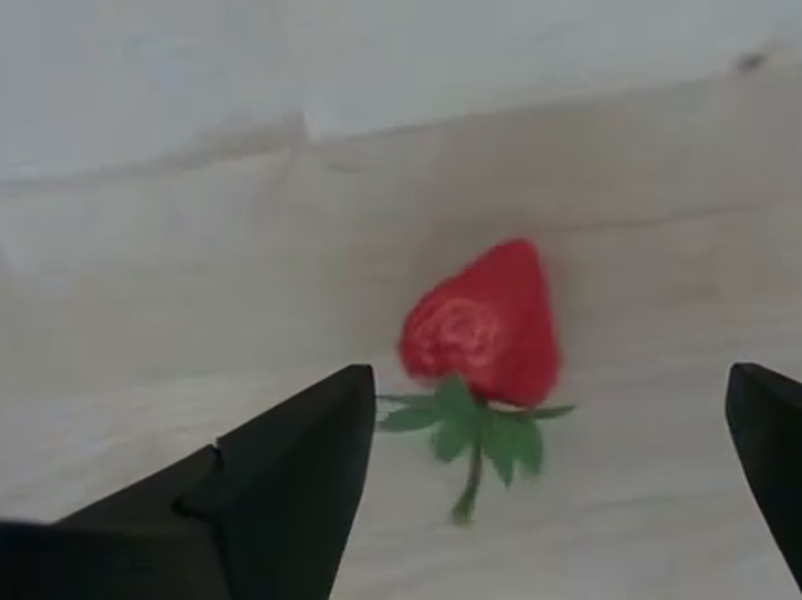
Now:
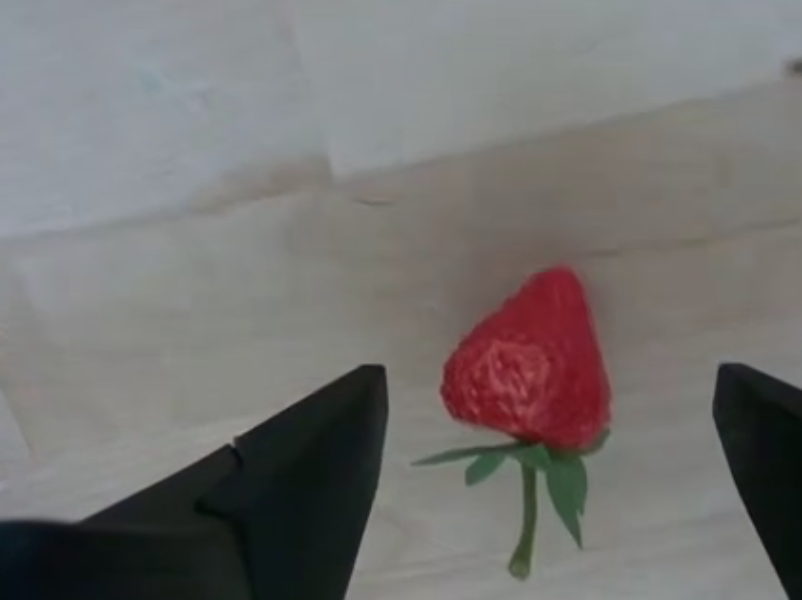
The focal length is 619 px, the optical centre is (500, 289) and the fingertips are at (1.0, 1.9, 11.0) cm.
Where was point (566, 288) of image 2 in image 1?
[525, 260]
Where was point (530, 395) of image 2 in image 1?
[480, 348]
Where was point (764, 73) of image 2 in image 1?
[718, 66]
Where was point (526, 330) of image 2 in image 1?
[483, 294]
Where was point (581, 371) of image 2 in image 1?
[533, 334]
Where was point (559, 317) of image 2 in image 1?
[516, 286]
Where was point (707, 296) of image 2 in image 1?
[659, 274]
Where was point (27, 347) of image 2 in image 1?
out of view
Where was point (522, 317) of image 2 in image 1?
[480, 283]
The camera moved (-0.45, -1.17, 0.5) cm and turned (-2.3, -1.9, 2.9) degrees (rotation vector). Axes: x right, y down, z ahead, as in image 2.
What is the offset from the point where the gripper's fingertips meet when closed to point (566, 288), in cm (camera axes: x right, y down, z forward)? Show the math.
In image 1: (525, 260)
Lens distortion: small
Corrected for the turn = (525, 260) rotated by (2.3, 1.9, -2.9) degrees = (544, 233)
Shift in y = 233 − 288 = -55 px
Pixels from centre = 233 − 289 = -56 px
Depth = (focal length × move down − pixels from centre × move ahead) / shift = (619 × (-1.17) − (-56) × 0.5) / (-55) = (-724.23 − (-28)) / (-55) = -696.23 / (-55) = 12.7 cm
Right of the camera = (x − centre x) × depth / focal length = (566 − 500) × 12.7 / 619 = 1.4 cm
Down from the camera = (y − centre y) × depth / focal length = (288 − 289) × 12.7 / 619 = 0.0 cm
From the fingertips = (right, down, depth) − fingertips = (1.4, 0.0, 12.7) − (1.0, 1.9, 11.0) = (0.4, -1.9, 1.7) cm
Would closing now pinch that exact spot? no
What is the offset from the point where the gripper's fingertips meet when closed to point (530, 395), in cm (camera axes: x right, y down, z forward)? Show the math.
In image 1: (480, 348)
Lens distortion: small
Corrected for the turn = (480, 348) rotated by (2.3, 1.9, -2.9) degrees = (503, 323)
Shift in y = 323 − 395 = -72 px
Pixels from centre = 323 − 289 = 34 px
Depth = (focal length × move down − pixels from centre × move ahead) / shift = (619 × (-1.17) − 34 × 0.5) / (-72) = (-724.23 − 17) / (-72) = -741.23 / (-72) = 10.3 cm
Right of the camera = (x − centre x) × depth / focal length = (530 − 500) × 10.3 / 619 = 0.5 cm
Down from the camera = (y − centre y) × depth / focal length = (395 − 289) × 10.3 / 619 = 1.8 cm
From the fingertips = (right, down, depth) − fingertips = (0.5, 1.8, 10.3) − (1.0, 1.9, 11.0) = (-0.5, -0.1, -0.7) cm
Would closing now pinch that exact spot? yes
